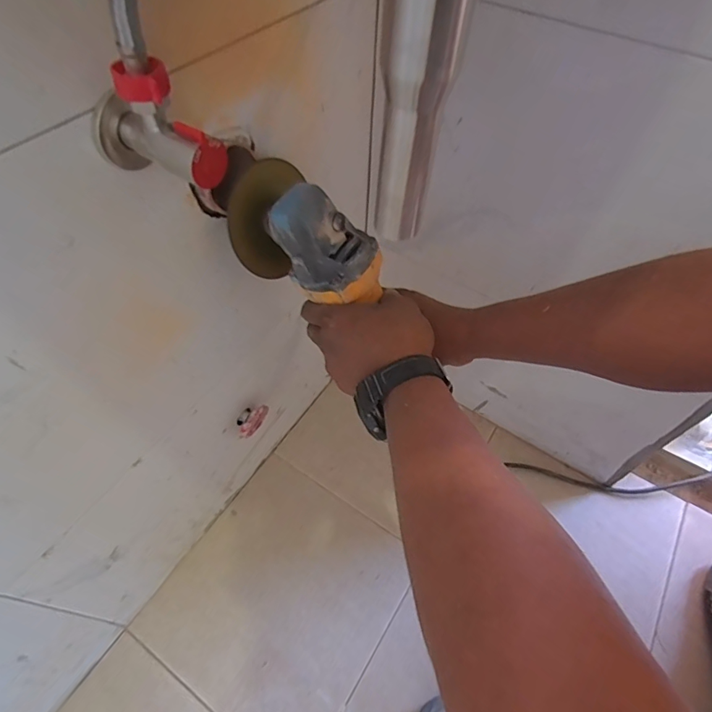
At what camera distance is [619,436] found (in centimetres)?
62.9

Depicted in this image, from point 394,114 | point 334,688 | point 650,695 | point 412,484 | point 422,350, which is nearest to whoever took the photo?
point 650,695

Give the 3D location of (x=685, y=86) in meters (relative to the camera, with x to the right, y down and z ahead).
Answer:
(0.251, -0.205, 0.343)

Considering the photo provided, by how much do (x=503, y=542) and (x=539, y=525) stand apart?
2.9cm

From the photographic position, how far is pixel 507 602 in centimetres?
19.3

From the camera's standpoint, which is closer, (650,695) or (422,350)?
(650,695)

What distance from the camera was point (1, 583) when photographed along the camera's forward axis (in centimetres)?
36.4

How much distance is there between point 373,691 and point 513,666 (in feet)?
1.618

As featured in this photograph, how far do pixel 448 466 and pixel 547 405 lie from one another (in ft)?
1.588

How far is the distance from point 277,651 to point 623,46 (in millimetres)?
738

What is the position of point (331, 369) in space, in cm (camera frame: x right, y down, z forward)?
(-2.1, 1.2, 39.3)

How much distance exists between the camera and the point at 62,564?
1.374ft

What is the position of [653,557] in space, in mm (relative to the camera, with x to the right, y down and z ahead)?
(438, 297, 663)

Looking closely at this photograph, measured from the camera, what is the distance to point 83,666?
541 millimetres

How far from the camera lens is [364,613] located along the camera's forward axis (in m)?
0.623

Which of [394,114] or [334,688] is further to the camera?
[334,688]

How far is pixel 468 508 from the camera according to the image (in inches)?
9.16

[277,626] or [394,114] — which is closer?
[394,114]

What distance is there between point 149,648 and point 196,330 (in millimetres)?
441

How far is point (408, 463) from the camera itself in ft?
0.918

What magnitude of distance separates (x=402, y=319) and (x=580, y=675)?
0.793 feet

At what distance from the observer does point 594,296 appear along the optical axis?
334 mm

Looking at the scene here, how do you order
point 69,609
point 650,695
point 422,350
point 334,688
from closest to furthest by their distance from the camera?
point 650,695, point 422,350, point 69,609, point 334,688
